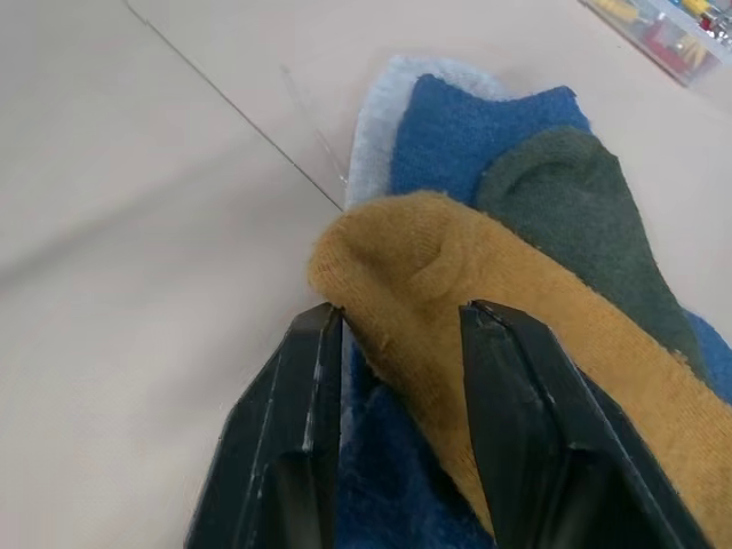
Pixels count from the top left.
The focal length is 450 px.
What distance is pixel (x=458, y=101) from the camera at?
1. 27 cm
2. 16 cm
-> 2
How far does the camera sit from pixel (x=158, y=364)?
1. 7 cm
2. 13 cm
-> 2
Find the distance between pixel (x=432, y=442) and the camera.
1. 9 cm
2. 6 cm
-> 1
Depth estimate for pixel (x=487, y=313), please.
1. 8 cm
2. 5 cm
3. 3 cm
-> 1
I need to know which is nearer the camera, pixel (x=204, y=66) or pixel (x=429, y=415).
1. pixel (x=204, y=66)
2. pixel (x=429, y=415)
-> 2
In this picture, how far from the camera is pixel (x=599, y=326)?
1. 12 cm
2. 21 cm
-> 1
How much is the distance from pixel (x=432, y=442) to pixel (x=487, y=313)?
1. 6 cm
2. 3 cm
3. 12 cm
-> 2
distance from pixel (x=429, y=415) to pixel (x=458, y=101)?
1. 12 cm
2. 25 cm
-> 1
